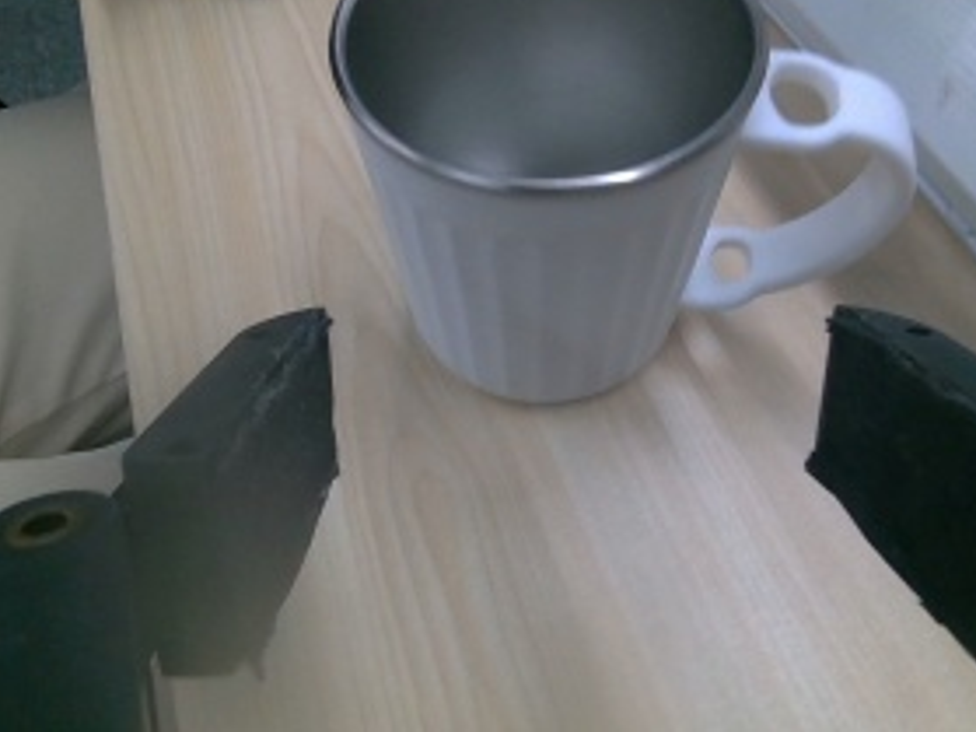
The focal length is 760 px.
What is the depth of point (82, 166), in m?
0.38
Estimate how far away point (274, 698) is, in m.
0.18
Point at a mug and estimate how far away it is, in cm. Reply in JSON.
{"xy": [557, 71], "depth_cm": 19.2}
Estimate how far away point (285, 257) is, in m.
0.25
